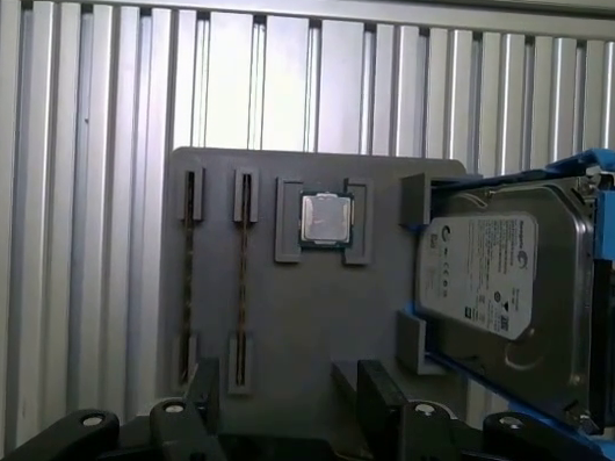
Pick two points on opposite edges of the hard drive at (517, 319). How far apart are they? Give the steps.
True size ≈ 10.0 cm
Endpoints: (508, 184), (524, 402)
Apparent size = √((524 - 508)² + (402 - 184)²) = 219 px
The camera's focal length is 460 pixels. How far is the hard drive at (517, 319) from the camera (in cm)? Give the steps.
Depth = focal length · true size / apparent size = 460 · 10.0 / 219 = 21.0 cm
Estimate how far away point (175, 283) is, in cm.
30.9
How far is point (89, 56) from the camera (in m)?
0.31
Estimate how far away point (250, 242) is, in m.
0.31
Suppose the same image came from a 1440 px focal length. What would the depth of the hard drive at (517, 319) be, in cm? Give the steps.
Depth = focal length · true size / apparent size = 1440 · 10.0 / 219 = 65.8 cm
